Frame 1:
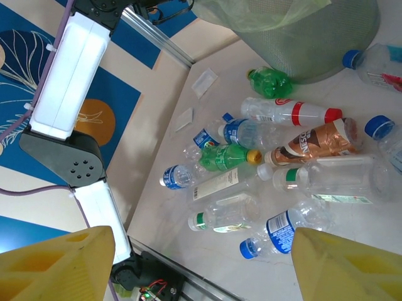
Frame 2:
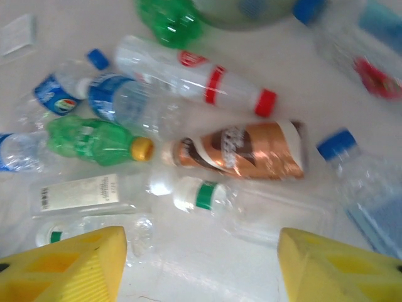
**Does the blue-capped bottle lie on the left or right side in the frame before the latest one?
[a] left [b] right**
b

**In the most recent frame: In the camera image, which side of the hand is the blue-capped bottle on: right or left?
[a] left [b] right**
a

